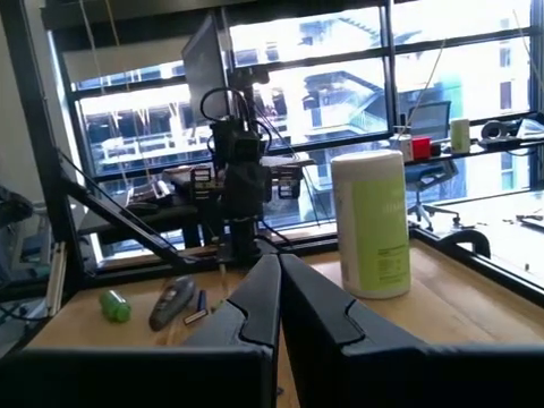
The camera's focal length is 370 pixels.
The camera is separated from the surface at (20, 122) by 2928 mm.
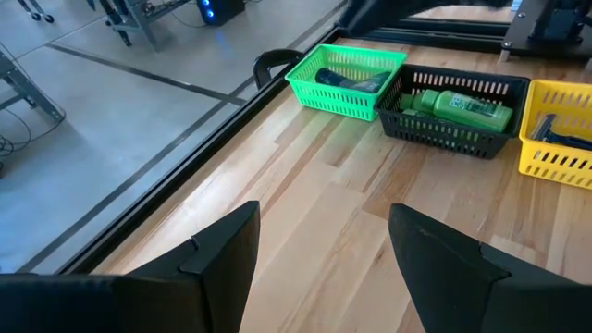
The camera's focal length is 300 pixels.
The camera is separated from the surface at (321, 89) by 428 mm.
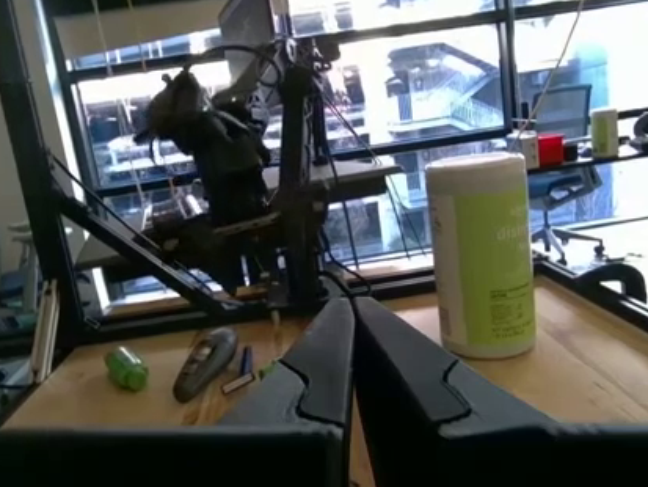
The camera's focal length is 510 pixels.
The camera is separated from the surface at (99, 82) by 3317 mm.
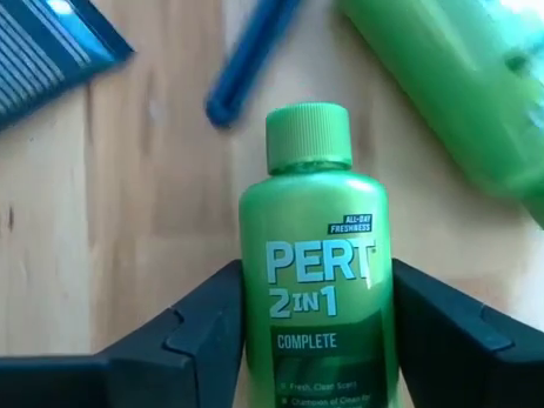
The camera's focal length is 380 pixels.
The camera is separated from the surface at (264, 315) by 84 mm.
